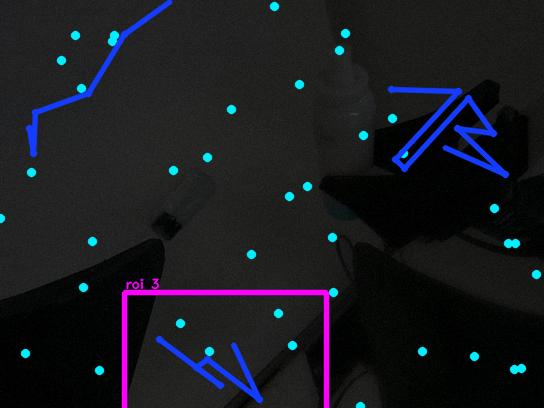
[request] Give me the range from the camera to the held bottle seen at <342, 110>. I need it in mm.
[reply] 211
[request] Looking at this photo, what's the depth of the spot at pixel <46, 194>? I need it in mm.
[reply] 320
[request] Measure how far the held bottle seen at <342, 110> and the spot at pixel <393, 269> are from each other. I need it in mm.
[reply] 134
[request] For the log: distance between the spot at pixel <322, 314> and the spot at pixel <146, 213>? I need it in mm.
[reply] 375
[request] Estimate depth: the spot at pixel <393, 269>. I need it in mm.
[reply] 106
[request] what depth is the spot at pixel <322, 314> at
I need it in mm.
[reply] 606
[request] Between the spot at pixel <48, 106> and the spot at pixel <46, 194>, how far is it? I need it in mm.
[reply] 87
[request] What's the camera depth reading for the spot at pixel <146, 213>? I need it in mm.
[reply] 389
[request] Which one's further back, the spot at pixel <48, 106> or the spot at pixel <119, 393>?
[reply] spot at pixel <48, 106>
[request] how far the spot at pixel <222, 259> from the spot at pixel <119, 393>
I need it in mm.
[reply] 351
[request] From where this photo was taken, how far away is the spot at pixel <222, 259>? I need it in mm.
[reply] 459
